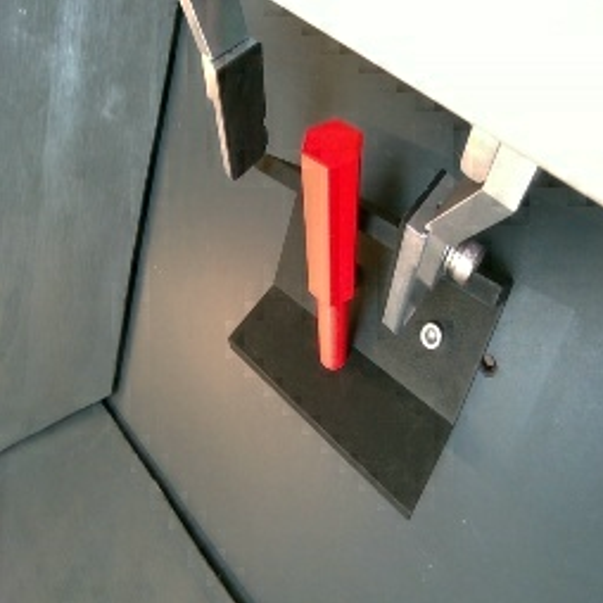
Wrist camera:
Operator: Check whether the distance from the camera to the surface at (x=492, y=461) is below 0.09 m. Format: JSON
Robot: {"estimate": false}
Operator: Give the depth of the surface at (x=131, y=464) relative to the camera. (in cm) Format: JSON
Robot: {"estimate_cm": 33.1}
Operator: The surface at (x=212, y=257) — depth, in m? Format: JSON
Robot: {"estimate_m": 0.275}
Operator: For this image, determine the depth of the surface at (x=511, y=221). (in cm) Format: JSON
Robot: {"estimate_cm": 16.7}
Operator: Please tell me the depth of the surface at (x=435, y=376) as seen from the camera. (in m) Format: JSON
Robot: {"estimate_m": 0.182}
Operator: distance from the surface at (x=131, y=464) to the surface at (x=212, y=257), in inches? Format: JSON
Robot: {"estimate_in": 6.7}
